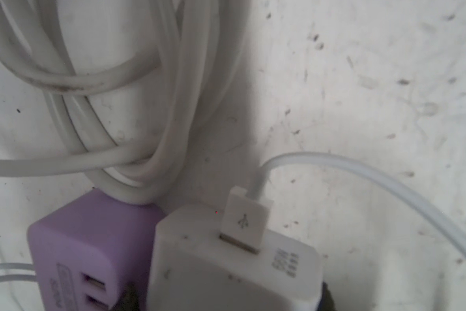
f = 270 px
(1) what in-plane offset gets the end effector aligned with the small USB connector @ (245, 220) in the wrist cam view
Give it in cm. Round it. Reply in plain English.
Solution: Adjust 1 centimeter to the right and 3 centimeters up.
